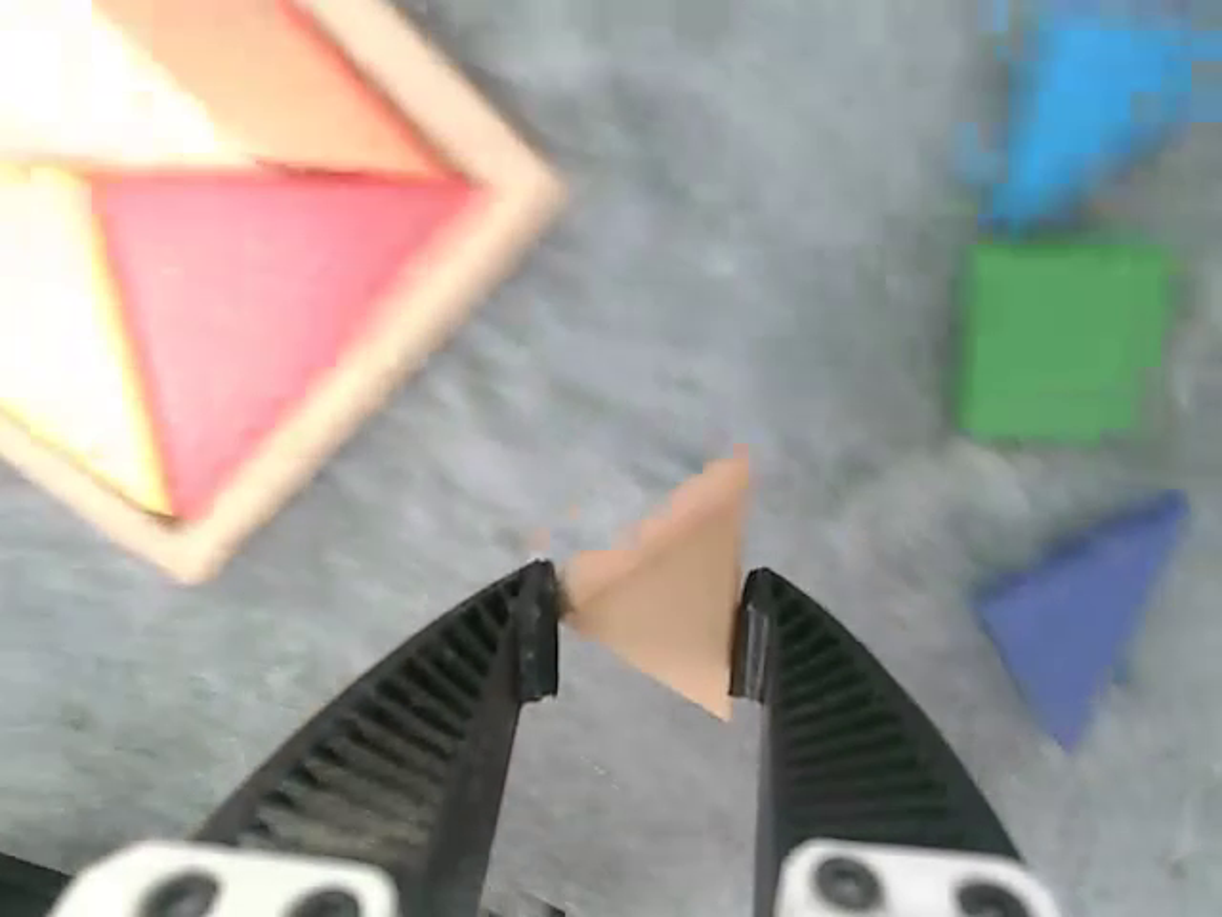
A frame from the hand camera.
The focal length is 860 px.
> Moving the green square the greatest distance sideways to touch a side border, which border, right or left, would it touch?
left
> Which side of the small peach triangle seen at <669, 575>, left or right as the camera sees it, would you poke so that it slides closer to the dark-blue triangle seen at <1079, 602>?
left
> Say the light-blue triangle seen at <1079, 106> is blown leftward. Does it drift toward the edge or the middle of the image?
the middle
> Mirror this picture across its horizontal midline: is the green square now right or left of centre?
right
> Laying a cloth over one half of the frame, left or right, which half leaves the dark-blue triangle seen at <1079, 602> uncovered?
left
> Swinging the camera right or left would put the light-blue triangle seen at <1079, 106> closer to the centre of view. Which is it?
right
